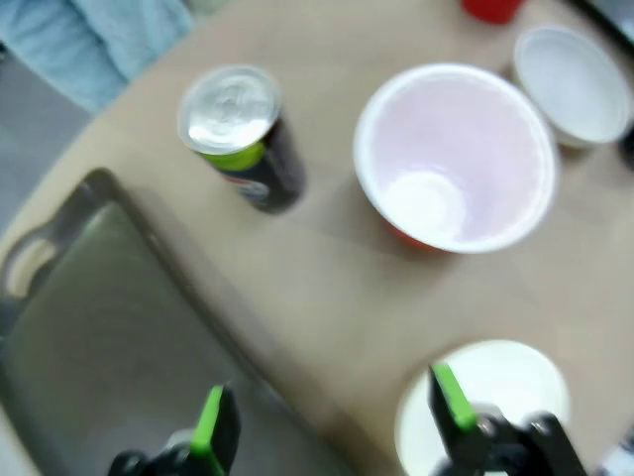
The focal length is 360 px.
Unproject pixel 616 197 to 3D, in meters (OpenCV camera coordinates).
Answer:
(0.264, -0.040, 0.236)

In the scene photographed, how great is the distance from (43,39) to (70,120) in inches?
41.78

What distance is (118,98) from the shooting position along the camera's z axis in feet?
1.011

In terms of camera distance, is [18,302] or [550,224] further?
[18,302]

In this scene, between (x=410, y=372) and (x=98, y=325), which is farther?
(x=98, y=325)

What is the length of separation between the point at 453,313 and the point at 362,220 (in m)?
0.095

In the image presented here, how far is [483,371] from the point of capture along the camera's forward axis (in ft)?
0.628

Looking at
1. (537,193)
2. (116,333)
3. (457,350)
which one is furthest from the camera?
(116,333)

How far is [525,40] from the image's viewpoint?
23.2 cm

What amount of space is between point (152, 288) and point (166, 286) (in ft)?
0.047

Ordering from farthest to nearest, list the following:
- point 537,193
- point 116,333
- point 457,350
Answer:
point 116,333
point 457,350
point 537,193

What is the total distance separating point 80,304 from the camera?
0.895 ft

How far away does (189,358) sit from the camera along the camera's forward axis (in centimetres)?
25.5

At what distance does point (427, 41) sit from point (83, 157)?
0.348 metres

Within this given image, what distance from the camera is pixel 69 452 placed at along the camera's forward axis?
25.1 centimetres

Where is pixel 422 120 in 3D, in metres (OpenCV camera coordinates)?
(0.058, -0.067, 0.183)

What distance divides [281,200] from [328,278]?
64 millimetres

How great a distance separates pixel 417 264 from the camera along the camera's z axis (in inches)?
9.84

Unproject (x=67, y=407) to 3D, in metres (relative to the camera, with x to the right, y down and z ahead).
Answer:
(-0.237, 0.156, 0.259)

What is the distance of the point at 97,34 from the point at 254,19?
0.226 meters

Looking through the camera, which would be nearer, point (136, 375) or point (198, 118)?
point (198, 118)

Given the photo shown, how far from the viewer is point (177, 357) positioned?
0.840 feet

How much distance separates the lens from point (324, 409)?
0.242 metres
